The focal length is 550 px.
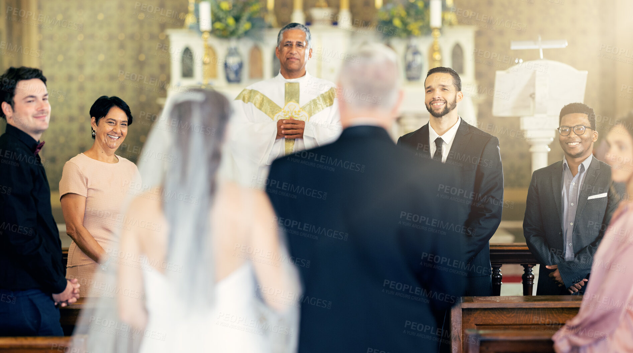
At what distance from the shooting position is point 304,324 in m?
1.72

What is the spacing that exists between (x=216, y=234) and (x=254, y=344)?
40 centimetres

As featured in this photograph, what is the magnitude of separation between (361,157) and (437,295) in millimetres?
498

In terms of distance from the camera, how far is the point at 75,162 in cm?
295

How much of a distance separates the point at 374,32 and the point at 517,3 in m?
2.45

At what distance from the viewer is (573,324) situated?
197cm

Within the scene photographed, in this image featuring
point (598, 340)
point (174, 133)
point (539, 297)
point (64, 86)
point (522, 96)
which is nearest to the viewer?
point (174, 133)

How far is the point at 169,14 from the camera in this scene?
26.4 ft

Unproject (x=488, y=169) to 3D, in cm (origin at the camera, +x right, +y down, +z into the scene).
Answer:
(90, -3, 286)

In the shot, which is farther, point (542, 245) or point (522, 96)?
point (522, 96)

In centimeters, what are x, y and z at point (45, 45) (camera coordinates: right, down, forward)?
(-400, -194, 811)

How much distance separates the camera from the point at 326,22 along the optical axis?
662 cm

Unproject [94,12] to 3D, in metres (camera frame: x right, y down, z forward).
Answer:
(-3.28, -2.42, 8.09)

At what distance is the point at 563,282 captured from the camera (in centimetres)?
292

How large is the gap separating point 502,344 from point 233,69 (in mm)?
5058

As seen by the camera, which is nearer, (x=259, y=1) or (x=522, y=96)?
(x=522, y=96)

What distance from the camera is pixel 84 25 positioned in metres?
8.09

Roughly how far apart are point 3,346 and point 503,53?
7.15 meters

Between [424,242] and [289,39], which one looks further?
[289,39]

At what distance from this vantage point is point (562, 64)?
4.00 metres

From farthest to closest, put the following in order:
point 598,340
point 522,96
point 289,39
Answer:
point 522,96, point 289,39, point 598,340

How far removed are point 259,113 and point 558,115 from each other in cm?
223

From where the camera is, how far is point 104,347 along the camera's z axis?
188 cm
